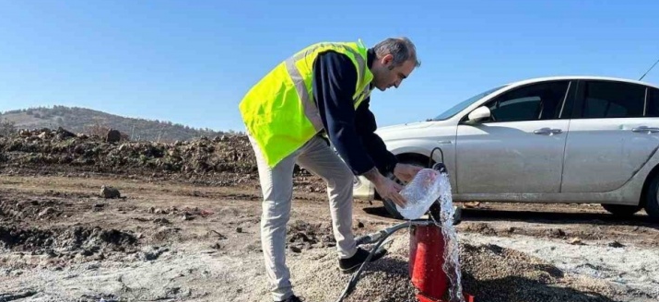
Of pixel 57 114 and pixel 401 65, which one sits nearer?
pixel 401 65

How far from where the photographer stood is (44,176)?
424 inches

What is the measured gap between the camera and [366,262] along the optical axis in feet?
12.7

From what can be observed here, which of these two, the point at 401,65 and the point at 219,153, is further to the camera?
the point at 219,153

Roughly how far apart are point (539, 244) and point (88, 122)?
1255 inches

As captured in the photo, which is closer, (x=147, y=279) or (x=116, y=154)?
(x=147, y=279)

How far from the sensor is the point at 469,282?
12.6 ft

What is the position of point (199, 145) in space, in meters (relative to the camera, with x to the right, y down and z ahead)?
(-2.72, -0.13, 13.16)

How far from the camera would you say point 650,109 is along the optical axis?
275 inches

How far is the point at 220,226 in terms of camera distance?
258 inches

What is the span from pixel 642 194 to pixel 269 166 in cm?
526

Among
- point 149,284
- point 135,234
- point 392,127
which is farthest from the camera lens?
point 392,127

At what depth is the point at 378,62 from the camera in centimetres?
347

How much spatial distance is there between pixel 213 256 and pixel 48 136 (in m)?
9.98

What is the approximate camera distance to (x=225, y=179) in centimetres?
1128

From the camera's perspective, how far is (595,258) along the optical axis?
5185 millimetres

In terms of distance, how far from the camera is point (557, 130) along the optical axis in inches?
274

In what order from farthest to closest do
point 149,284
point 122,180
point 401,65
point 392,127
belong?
1. point 122,180
2. point 392,127
3. point 149,284
4. point 401,65

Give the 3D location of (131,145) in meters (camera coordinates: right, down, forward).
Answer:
(-4.02, -0.11, 12.85)

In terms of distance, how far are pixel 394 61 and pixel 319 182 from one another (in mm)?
7688

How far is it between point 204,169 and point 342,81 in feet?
29.6

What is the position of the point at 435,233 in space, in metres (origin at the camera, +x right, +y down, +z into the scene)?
(0.61, 0.47, 3.49)

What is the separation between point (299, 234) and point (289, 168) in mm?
2411
